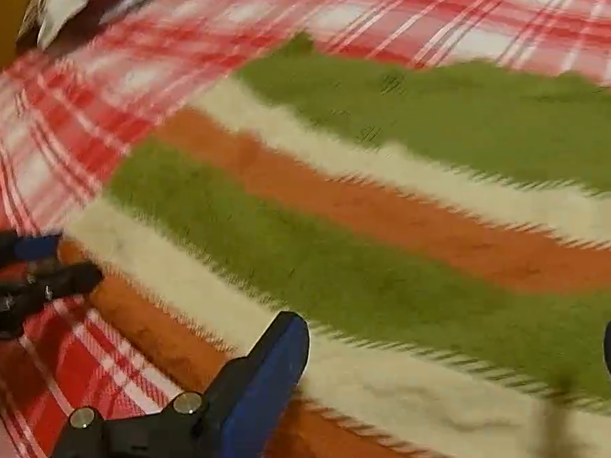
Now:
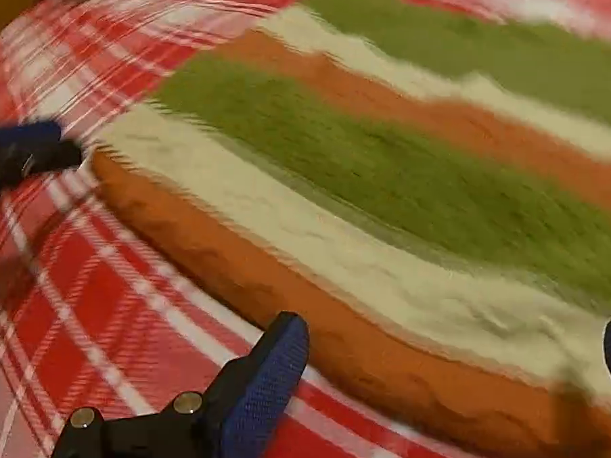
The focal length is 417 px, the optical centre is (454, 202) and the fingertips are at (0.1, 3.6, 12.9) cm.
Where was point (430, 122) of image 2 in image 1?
[343, 201]
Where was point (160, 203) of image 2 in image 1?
[114, 288]
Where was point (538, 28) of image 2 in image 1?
[471, 70]
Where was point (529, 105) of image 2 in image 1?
[441, 168]
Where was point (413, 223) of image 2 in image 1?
[325, 312]
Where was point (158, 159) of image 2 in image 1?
[112, 249]
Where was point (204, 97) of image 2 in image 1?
[144, 188]
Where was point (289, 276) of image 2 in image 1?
[213, 351]
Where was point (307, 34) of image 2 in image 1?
[237, 109]
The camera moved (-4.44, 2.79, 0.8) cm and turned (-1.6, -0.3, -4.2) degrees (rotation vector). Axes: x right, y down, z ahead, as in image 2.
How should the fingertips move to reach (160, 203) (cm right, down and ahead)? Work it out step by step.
Match in image 1: (114, 288)
Lens distortion: too large to triangulate
Depth by eye ≈ 15.3 cm
Right of the camera ≈ -13.2 cm
Down from the camera ≈ 0.0 cm
From the fingertips = (right, down, depth) - fingertips = (-13.2, 0.0, 15.3) - (0.1, 3.6, 12.9) = (-13.3, -3.6, 2.4) cm
Would closing now pinch that exact spot? no
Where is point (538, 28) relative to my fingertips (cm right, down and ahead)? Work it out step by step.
Match in image 1: (471, 70)
Lens distortion: too large to triangulate
Depth by eye ≈ 31.2 cm
Right of the camera ≈ 6.9 cm
Down from the camera ≈ -14.1 cm
From the fingertips = (right, down, depth) - fingertips = (6.9, -14.1, 31.2) - (0.1, 3.6, 12.9) = (6.8, -17.7, 18.3) cm
Would closing now pinch that exact spot? no
